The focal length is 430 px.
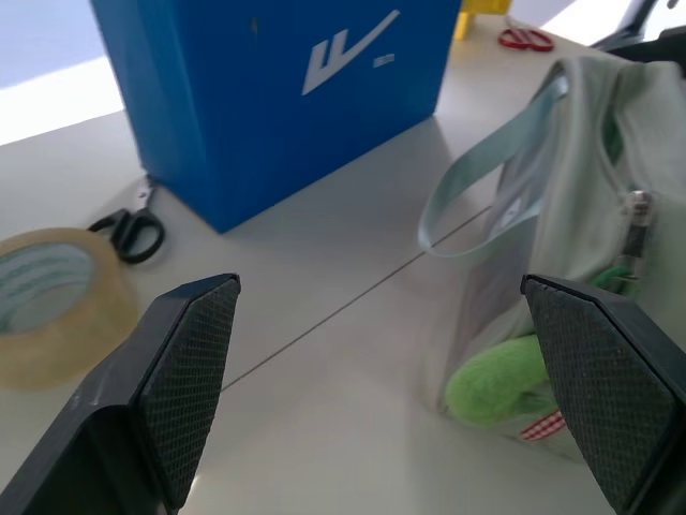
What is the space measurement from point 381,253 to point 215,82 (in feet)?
0.584

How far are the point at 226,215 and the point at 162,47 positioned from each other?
13.2cm

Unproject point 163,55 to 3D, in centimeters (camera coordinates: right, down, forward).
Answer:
(-11.2, -12.7, 26.3)

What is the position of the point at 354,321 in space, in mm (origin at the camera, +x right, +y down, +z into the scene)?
(8, 45, 307)

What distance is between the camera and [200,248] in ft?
1.150

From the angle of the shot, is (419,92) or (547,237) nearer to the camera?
(547,237)

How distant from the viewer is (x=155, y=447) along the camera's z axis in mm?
61

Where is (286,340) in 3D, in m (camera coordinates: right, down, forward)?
(-0.039, 0.057, 0.294)

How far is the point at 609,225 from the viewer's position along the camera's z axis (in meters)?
0.166

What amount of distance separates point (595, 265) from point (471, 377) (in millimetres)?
63

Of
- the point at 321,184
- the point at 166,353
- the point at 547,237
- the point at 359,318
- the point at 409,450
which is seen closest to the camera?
the point at 166,353

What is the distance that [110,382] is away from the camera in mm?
60

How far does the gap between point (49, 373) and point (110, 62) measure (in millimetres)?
227

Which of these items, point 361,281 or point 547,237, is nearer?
point 547,237

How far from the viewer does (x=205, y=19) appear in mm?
247

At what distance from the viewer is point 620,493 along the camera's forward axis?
0.219ft

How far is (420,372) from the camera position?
280mm

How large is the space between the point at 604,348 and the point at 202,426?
7.2 centimetres

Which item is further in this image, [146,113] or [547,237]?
[146,113]

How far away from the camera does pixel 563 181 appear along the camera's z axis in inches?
7.18

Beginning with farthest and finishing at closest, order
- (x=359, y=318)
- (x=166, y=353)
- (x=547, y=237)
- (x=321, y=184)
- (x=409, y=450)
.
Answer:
(x=321, y=184) → (x=359, y=318) → (x=409, y=450) → (x=547, y=237) → (x=166, y=353)

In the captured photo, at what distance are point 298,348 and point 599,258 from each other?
0.193m

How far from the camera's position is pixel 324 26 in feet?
1.022
